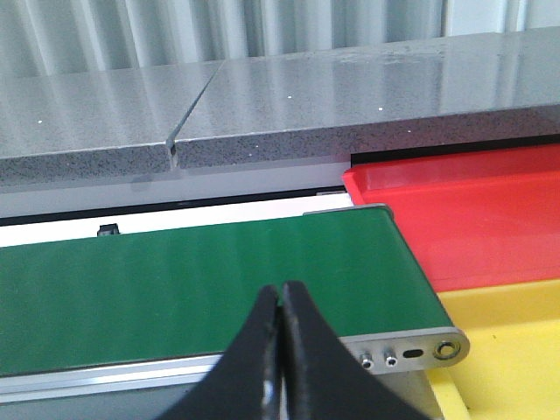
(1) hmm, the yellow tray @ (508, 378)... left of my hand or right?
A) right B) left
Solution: A)
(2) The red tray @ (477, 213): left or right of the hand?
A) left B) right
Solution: B)
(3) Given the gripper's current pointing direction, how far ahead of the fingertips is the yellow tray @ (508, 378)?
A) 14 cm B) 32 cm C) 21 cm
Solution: A)
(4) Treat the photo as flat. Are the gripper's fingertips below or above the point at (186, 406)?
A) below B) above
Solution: B)
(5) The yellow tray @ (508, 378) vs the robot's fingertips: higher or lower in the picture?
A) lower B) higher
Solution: A)
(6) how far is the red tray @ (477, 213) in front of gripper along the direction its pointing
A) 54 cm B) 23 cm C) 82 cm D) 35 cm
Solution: D)
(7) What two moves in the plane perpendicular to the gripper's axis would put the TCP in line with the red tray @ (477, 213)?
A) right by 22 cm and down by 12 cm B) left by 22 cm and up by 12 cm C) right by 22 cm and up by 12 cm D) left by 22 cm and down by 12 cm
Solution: A)
